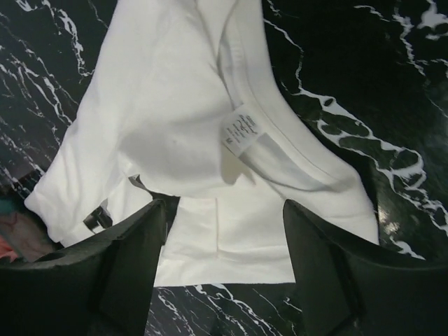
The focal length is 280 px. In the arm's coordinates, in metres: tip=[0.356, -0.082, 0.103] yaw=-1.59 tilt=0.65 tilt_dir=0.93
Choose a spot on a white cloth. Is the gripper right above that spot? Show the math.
White cloth: pixel (183, 63)
Going straight down, the gripper lands at: (284, 148)
Offset right in the picture: about -0.088 m
Offset up in the picture: about 0.058 m
Picture right, in the arm's axes = (cos(yaw), sin(yaw)) = (cos(-1.59), sin(-1.59)) = (-0.019, -1.000)
Picture up, in the arm's axes = (-sin(yaw), cos(yaw)) = (1.000, -0.019)
Move = offset right * picture right + offset up * picture up = -0.088 * (-0.019, -1.000) + 0.058 * (1.000, -0.019) = (0.060, 0.087) m
Target = tip + move = (0.356, -0.082) + (0.060, 0.087) = (0.416, 0.005) m
Distance to move = sqrt(0.060^2 + 0.087^2) = 0.106 m
Lined up (within 0.02 m)? 0.106 >= 0.02, so no
